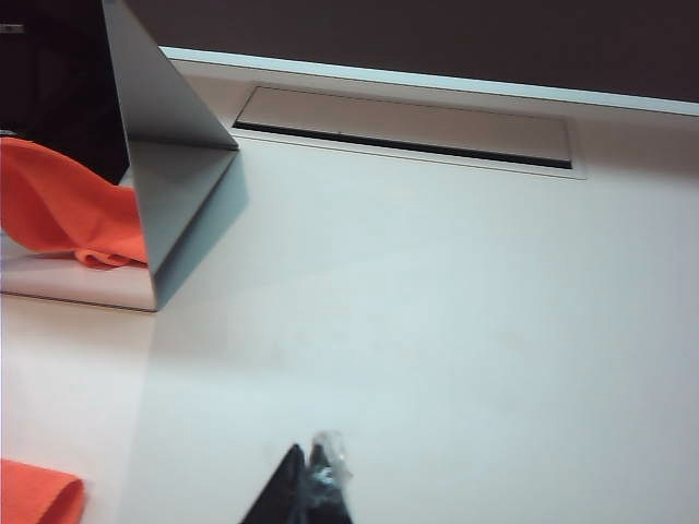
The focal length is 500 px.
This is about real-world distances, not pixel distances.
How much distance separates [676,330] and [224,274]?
14.29 inches

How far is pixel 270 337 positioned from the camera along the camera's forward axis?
377 mm

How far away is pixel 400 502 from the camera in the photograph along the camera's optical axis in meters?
0.30

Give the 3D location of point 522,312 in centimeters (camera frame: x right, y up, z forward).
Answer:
(13.3, -4.2, 39.5)

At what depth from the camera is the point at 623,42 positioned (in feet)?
1.76

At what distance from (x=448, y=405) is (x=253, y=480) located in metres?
0.14

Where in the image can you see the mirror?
(66, 109)

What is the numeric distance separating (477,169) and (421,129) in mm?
89

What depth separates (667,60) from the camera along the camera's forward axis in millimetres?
542

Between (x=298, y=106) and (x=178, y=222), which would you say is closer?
(x=178, y=222)

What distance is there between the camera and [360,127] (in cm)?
56.6

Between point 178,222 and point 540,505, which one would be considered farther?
point 178,222

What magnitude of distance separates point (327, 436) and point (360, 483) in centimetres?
3.7

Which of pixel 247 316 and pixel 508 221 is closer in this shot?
pixel 247 316

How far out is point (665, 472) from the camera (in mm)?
313

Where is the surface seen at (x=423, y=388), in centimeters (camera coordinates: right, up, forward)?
(4.8, -9.0, 35.0)

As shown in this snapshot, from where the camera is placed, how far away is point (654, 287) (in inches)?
16.33

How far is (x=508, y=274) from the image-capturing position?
42.2 centimetres
